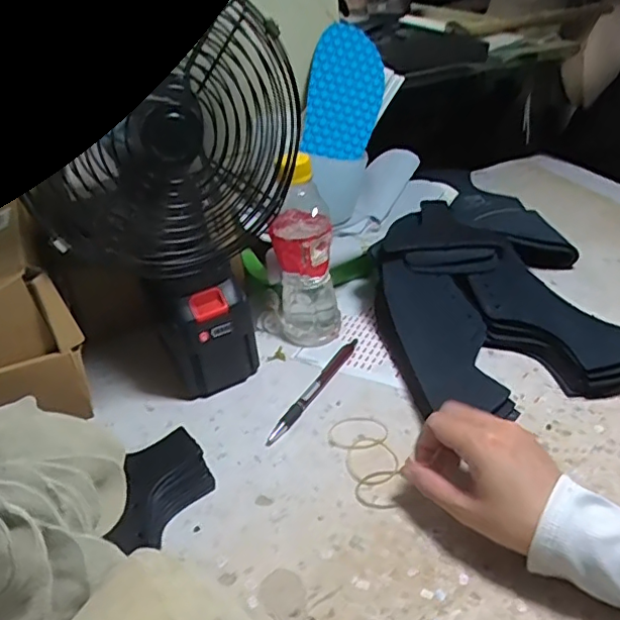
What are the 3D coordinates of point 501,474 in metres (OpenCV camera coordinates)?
(0.117, 0.101, 0.358)

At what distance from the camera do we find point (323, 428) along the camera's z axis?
495 mm

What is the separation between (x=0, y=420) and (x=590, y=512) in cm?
37.4

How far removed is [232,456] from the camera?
0.482 metres

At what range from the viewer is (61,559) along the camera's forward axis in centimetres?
33.2

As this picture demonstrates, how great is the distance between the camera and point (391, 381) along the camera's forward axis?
0.542m

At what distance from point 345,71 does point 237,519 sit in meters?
0.531

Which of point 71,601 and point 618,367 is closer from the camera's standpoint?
point 71,601

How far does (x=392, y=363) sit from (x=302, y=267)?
12.6 cm

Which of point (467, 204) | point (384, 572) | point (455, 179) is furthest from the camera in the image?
point (455, 179)

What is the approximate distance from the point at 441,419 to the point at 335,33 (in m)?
0.512

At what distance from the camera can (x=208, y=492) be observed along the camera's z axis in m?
0.452

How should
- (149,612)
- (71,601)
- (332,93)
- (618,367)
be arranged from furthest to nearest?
(332,93) > (618,367) > (71,601) > (149,612)

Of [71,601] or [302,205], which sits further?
[302,205]

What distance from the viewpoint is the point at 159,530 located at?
1.351 feet

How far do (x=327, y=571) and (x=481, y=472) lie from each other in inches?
4.85

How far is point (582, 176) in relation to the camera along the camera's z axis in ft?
2.792

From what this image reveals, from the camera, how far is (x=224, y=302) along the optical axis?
19.77 inches

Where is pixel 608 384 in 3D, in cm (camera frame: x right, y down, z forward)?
(24.7, 6.2, 48.5)

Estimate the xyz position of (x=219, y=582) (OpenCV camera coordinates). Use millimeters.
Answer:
(-60, 181, 389)

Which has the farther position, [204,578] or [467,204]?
[467,204]

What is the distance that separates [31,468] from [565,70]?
7.097ft

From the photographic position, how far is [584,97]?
2.030 m
